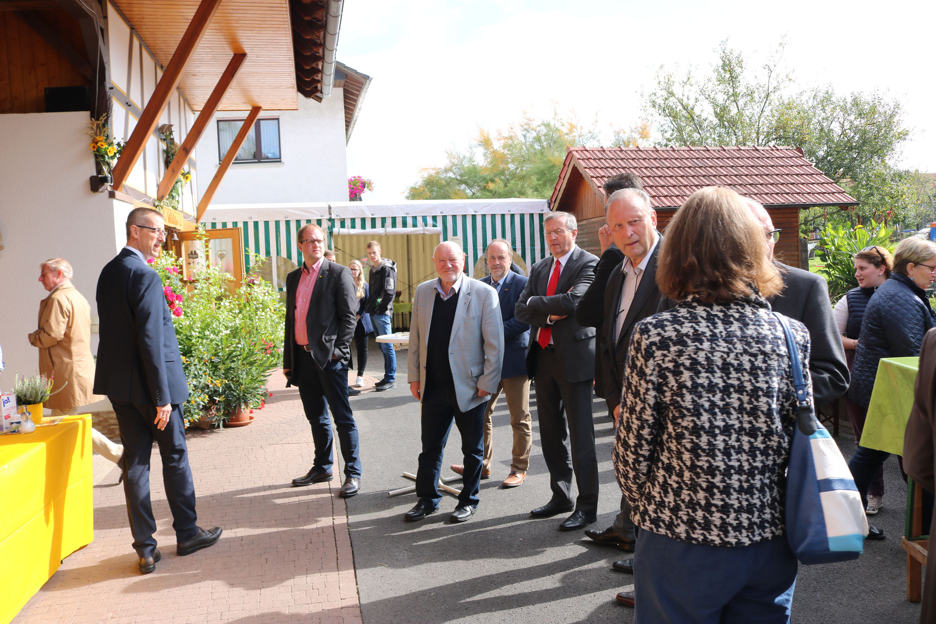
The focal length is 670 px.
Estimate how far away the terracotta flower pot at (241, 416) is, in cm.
762.5
